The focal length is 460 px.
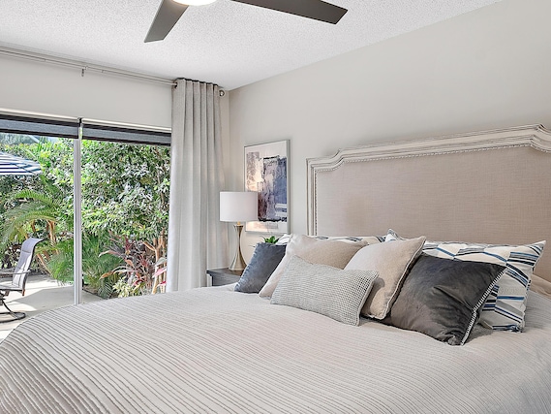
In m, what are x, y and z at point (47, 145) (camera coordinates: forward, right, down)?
(3.78, -1.84, -0.49)

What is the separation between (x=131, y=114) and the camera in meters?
4.12

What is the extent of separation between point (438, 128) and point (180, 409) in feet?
8.04

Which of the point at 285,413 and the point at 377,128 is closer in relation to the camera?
the point at 285,413

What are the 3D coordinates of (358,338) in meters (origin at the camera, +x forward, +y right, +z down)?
(1.76, 0.32, 0.50)

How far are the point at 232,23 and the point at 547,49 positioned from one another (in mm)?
1870

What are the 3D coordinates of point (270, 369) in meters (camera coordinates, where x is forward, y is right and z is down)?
(1.44, -0.01, 0.51)

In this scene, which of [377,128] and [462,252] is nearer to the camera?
[462,252]

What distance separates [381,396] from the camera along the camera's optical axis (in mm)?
1263

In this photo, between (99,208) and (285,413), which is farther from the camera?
(99,208)

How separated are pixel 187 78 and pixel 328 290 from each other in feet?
9.45

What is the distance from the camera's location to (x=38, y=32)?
315 cm

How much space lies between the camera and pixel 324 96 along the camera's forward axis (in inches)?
148

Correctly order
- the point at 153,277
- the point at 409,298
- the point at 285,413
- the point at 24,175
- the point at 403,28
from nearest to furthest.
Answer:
1. the point at 285,413
2. the point at 409,298
3. the point at 403,28
4. the point at 24,175
5. the point at 153,277

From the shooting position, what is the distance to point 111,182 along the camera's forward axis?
414cm

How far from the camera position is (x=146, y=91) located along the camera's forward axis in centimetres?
421

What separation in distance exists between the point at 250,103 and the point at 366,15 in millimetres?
1840

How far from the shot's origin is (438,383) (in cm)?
139

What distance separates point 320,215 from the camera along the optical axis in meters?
3.64

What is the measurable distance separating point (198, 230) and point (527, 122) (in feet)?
9.32

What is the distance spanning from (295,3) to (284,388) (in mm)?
1640

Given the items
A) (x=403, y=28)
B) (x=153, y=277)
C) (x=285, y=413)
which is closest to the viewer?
(x=285, y=413)

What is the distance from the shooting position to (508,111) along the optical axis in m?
2.67
